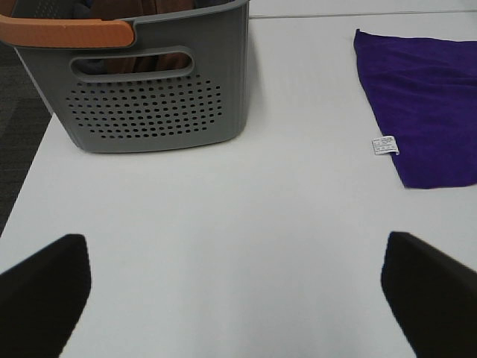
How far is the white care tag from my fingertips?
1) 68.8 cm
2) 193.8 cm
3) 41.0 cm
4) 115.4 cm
3) 41.0 cm

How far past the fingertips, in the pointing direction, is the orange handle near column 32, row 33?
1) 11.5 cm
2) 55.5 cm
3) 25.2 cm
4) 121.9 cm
3) 25.2 cm

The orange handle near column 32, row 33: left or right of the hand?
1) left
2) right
1) left

